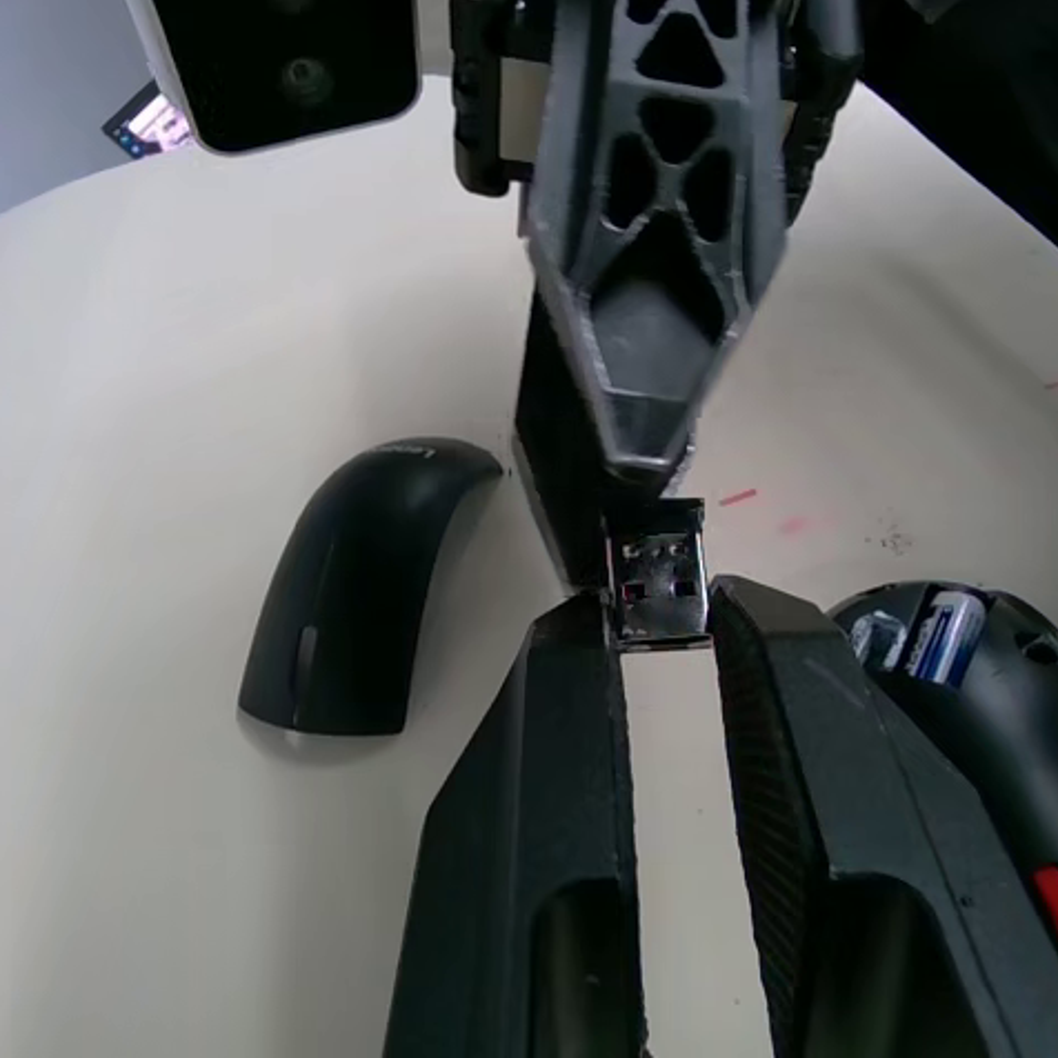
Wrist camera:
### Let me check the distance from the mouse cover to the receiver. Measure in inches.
6.3 inches

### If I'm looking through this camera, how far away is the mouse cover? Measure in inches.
9.9 inches

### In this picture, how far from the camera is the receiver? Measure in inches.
4.2 inches

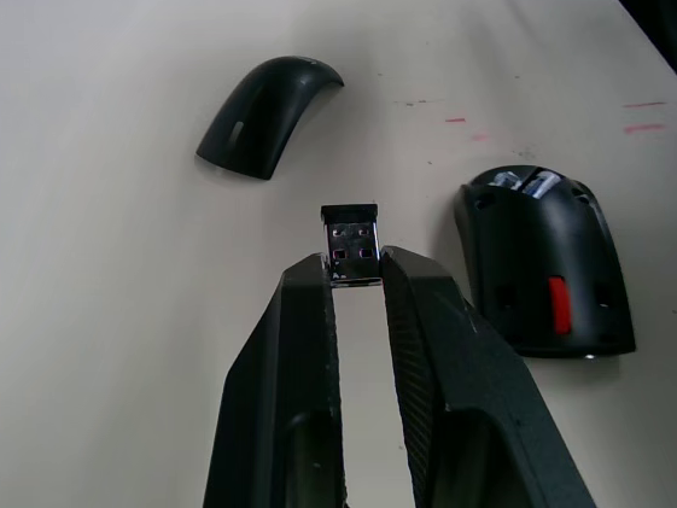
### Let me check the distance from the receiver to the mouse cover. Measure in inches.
7.6 inches

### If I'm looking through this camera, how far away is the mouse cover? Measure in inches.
11.3 inches

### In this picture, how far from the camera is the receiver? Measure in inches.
4.3 inches

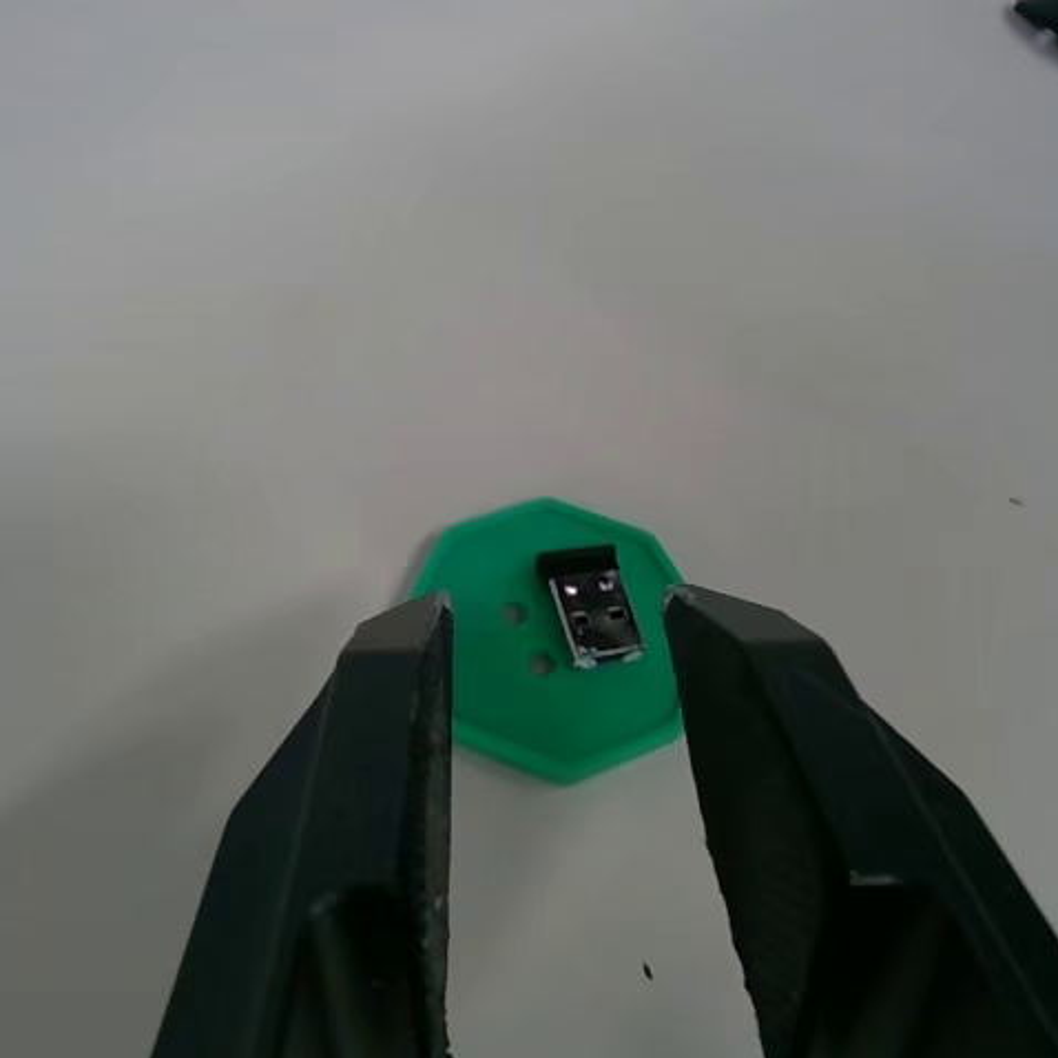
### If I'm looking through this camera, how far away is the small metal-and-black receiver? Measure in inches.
5.5 inches

